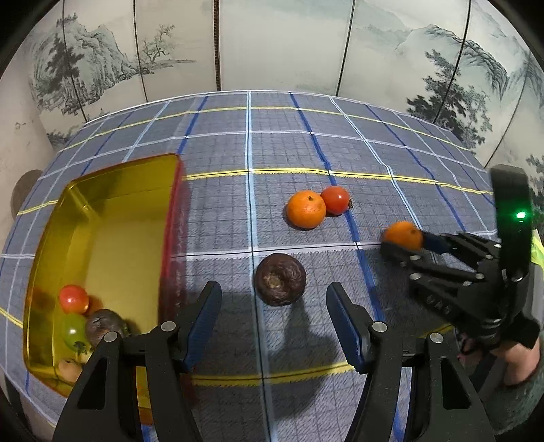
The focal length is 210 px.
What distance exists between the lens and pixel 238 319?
0.152 m

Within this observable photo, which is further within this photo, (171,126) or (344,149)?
(171,126)

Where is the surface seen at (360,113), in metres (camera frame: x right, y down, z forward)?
(0.209, -0.279, 0.410)

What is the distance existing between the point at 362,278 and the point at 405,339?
0.371ft

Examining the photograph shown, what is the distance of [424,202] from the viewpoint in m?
0.244

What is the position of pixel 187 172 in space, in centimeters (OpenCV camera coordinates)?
(-10.9, -7.4, 24.6)

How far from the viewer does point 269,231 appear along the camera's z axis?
20.0 cm

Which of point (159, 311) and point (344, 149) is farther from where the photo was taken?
point (344, 149)

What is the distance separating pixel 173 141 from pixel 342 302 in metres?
0.330

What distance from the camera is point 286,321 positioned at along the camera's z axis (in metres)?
0.153

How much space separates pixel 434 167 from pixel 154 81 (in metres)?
1.150

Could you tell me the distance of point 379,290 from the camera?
169 mm

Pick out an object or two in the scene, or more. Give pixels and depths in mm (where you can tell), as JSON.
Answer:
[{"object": "red tomato", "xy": [336, 200], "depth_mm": 199}, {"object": "blue-grey checked cloth", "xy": [255, 136], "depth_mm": 301}, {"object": "dark brown fruit", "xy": [281, 279], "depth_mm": 147}, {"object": "painted folding screen", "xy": [272, 44]}]

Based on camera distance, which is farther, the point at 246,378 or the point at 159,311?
the point at 246,378

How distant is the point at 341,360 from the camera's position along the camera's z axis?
0.134 m

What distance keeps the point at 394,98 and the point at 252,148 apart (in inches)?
31.87

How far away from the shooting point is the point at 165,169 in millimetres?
203

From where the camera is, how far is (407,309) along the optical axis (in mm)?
158
